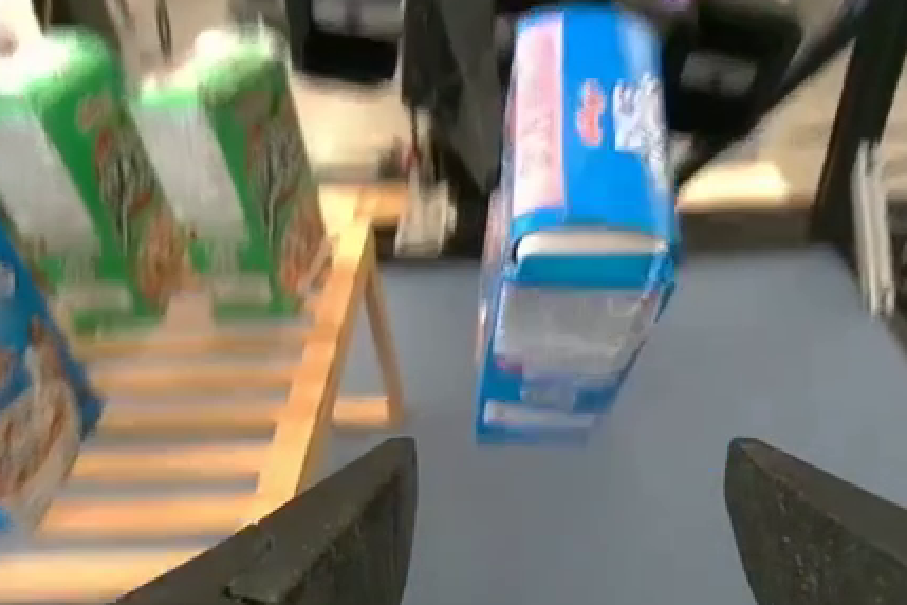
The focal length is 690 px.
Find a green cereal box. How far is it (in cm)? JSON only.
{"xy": [47, 125], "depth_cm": 28.7}
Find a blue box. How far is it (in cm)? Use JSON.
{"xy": [582, 223], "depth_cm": 14.1}
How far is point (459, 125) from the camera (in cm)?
22.2
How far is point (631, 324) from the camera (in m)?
0.157
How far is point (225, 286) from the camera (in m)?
0.341
